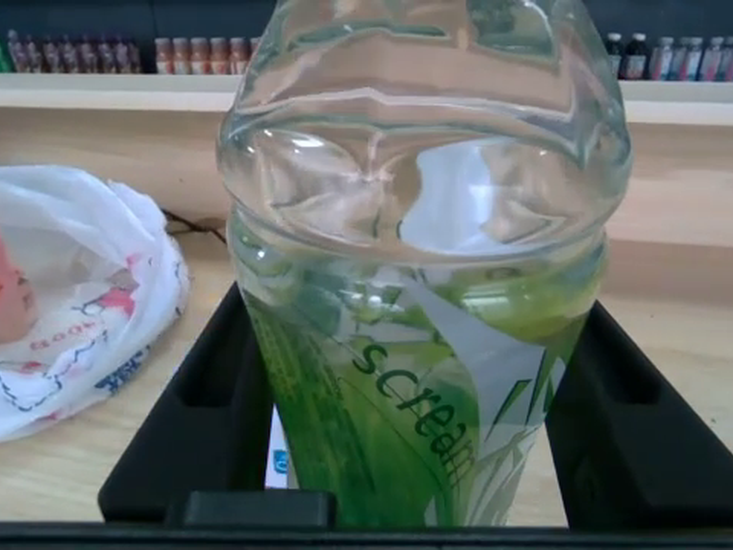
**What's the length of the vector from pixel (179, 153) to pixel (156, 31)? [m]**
1.699 m.

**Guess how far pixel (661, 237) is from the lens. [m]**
0.592 m.

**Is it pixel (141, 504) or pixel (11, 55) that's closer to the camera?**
Pixel (141, 504).

